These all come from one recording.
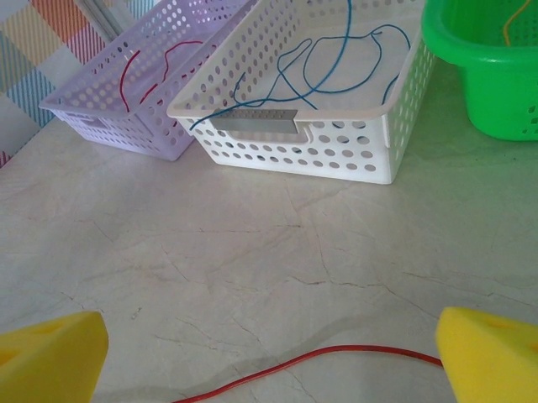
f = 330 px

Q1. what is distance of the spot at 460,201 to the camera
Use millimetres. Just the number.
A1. 235

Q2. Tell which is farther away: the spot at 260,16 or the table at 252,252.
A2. spot at 260,16

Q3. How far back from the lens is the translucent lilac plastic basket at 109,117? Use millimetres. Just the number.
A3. 356

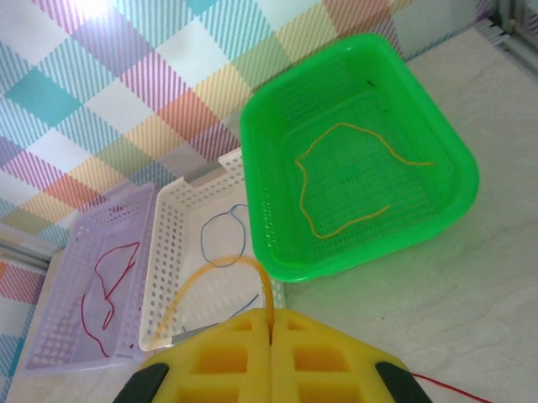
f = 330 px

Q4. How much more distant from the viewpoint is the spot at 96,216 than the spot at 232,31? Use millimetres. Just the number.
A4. 227

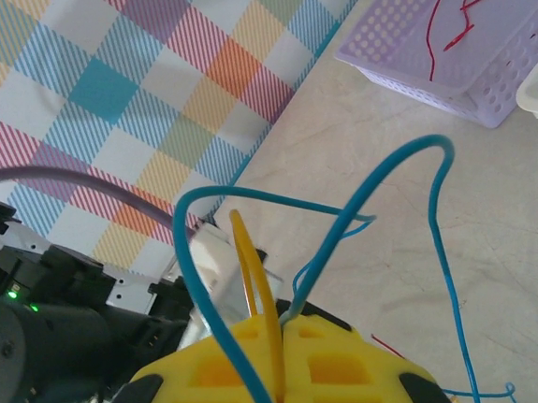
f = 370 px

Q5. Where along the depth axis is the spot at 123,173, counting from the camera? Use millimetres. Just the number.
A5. 721

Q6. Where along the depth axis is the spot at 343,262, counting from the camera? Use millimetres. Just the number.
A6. 460

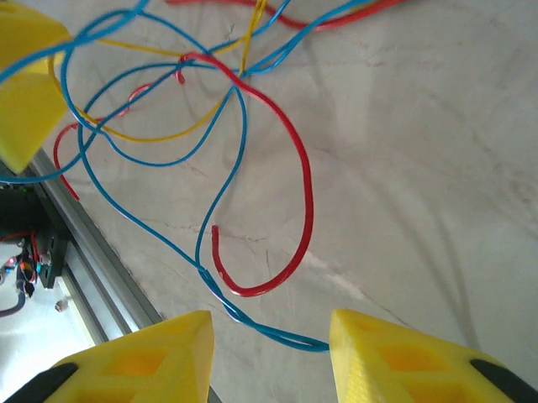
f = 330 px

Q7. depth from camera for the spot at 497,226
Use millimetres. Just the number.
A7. 90

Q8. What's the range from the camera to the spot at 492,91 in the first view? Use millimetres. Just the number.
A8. 209

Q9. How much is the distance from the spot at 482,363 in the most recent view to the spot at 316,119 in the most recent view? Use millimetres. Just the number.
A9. 96

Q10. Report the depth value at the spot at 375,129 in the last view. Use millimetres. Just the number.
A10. 114

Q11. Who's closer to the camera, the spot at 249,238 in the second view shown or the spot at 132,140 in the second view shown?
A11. spot at 249,238 in the second view shown

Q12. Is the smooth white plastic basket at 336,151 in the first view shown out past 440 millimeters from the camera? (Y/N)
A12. N

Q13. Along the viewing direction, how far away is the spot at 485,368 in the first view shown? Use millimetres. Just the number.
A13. 74

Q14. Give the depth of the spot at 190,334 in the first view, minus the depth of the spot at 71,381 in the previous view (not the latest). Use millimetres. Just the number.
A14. 70

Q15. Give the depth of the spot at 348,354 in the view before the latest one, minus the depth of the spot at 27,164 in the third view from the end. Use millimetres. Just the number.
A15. -609

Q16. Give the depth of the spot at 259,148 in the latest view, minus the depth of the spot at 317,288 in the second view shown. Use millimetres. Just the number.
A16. -303

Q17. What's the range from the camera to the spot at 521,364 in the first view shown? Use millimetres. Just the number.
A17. 64

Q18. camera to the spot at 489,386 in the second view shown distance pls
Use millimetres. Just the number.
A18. 314

